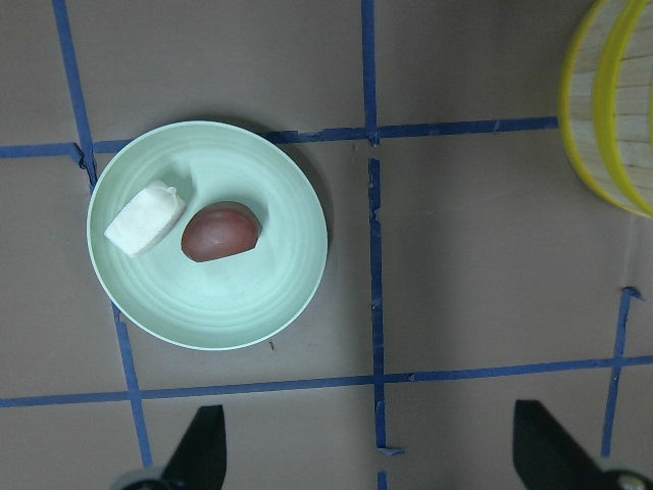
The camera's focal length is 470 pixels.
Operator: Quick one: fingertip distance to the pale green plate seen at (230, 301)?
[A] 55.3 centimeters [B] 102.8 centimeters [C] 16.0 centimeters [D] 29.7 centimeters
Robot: D
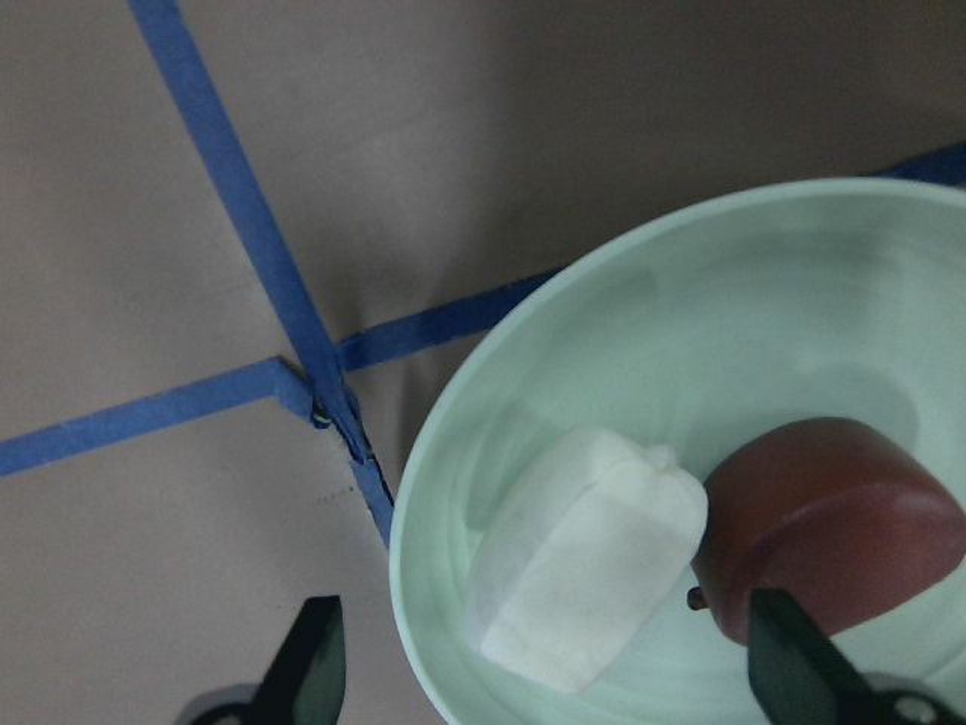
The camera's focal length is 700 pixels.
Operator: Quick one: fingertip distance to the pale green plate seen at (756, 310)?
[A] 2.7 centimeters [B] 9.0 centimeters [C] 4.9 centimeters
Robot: B
